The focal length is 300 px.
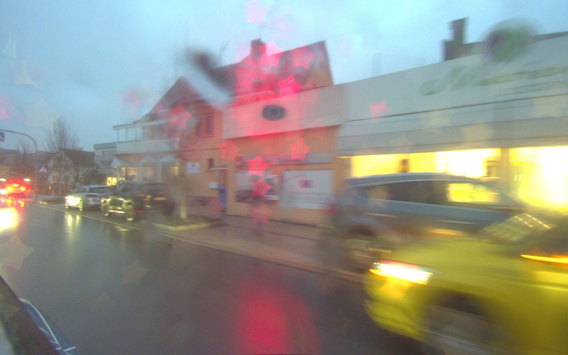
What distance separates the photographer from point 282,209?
1220 centimetres

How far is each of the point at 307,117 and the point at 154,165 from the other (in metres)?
16.0

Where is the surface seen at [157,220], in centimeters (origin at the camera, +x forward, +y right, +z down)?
(1119, -463, 163)

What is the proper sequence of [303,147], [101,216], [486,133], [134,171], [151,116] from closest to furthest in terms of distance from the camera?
[486,133]
[303,147]
[101,216]
[151,116]
[134,171]

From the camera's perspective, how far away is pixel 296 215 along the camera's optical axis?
1176 centimetres

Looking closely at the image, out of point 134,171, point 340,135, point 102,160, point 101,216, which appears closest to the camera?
point 340,135

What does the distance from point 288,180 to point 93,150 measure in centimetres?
7047

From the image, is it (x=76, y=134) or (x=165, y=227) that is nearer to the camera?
(x=165, y=227)

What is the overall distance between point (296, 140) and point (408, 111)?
4358mm

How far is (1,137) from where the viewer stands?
24.6 metres

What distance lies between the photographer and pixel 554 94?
6.94 meters

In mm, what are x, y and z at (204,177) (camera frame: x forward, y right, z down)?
(20534, -5218, 81)

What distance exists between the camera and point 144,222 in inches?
492

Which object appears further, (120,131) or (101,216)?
(120,131)

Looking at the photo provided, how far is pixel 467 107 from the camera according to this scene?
7871 mm

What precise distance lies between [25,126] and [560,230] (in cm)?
3417

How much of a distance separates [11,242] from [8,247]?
803 millimetres

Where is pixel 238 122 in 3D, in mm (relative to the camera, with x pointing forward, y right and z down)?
(13892, -1914, -2468)

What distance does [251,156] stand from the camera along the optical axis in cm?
1353

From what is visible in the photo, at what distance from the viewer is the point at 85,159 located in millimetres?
39931

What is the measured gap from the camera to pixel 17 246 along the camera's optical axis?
7.26 metres

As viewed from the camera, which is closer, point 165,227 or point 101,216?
point 165,227

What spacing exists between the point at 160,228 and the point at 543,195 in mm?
10193
